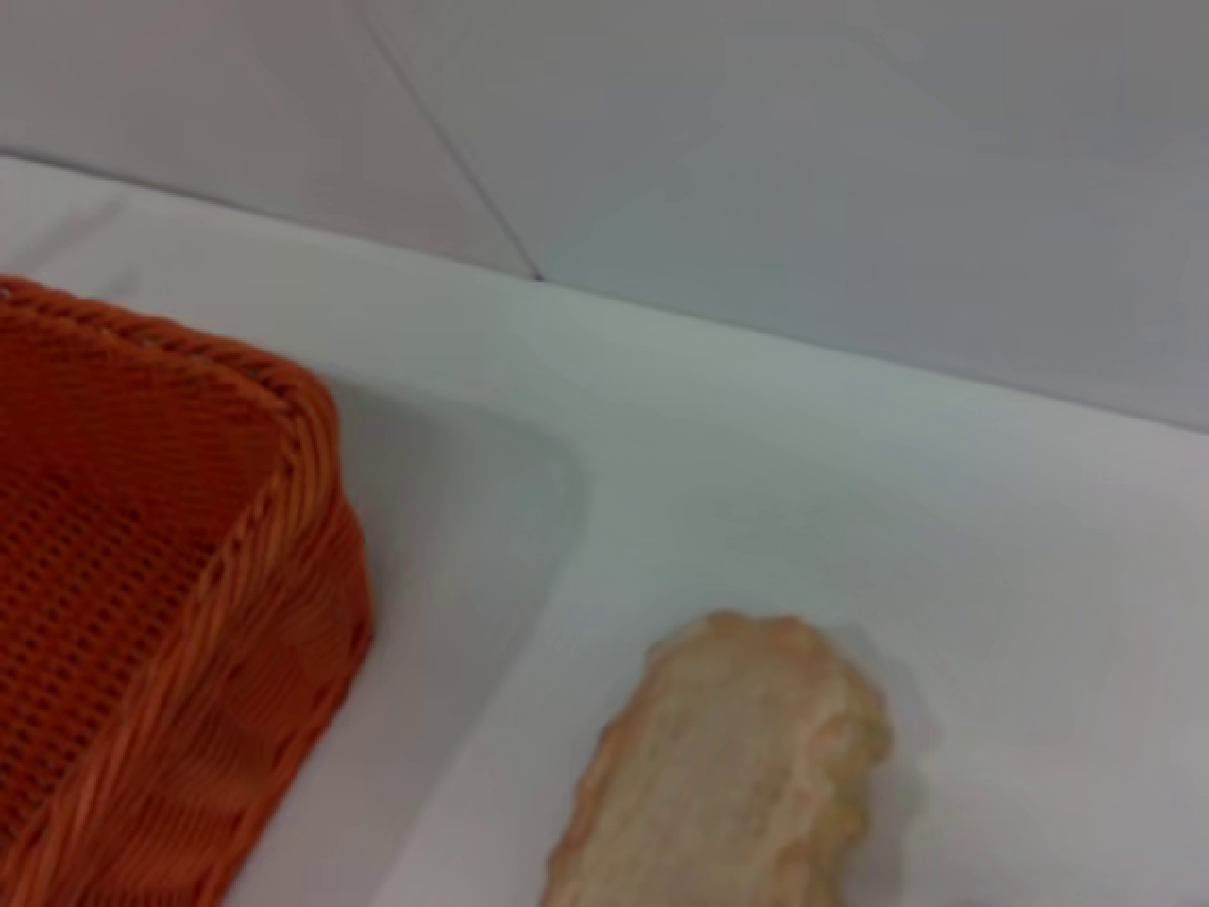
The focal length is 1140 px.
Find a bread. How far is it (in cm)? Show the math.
Position in the image: (720, 798)
Endpoints: (594, 760), (877, 760)
Span in the image = 877 − 594 = 283 px
Real span ≈ 6.5 cm
Distance = focal length × real span / span in the image = 1140 × 6.5 / 283 = 26.2 cm
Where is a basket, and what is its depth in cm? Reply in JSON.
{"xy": [153, 609], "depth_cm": 37.8}
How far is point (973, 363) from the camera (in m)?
0.320
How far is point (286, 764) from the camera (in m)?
0.325
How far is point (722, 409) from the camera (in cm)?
35.2
